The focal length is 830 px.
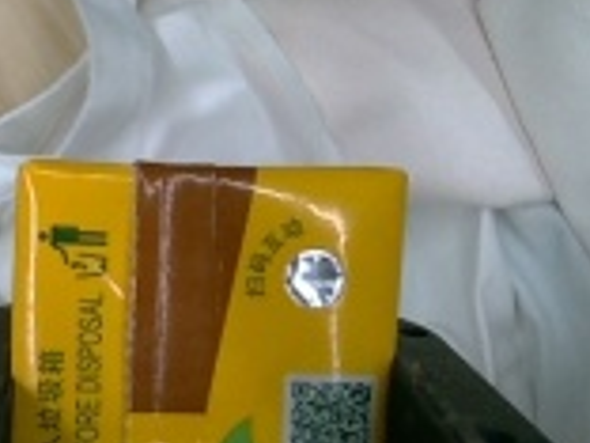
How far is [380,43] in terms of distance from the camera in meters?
0.285

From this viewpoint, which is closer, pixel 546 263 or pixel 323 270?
pixel 323 270

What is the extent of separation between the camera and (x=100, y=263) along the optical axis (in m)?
0.082

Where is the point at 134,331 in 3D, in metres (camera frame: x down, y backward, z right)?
(0.011, -0.082, -0.016)

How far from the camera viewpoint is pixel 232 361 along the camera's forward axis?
84 millimetres

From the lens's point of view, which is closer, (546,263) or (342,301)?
(342,301)

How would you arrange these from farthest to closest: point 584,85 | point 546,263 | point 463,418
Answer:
point 546,263 > point 584,85 > point 463,418

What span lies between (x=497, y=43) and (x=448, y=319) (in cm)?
9.3

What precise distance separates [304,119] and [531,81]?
72 millimetres

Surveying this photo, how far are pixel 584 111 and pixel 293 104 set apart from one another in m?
0.086

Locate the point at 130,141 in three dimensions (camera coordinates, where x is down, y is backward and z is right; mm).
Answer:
(-26, -262, -53)

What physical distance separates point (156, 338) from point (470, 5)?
24.1 cm

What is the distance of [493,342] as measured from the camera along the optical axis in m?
0.308

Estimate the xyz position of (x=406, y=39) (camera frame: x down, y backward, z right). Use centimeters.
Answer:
(-5.8, -28.7, 3.3)

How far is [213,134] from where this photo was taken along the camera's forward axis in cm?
26.7

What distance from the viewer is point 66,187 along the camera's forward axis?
81 millimetres

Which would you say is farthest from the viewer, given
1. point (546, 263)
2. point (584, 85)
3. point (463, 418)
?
point (546, 263)

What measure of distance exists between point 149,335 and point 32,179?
2.0cm

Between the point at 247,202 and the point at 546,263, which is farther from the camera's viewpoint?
the point at 546,263

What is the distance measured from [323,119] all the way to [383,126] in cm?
2.2

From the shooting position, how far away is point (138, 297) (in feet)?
0.270

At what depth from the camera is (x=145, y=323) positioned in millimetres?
82

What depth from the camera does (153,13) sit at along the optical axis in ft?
0.899
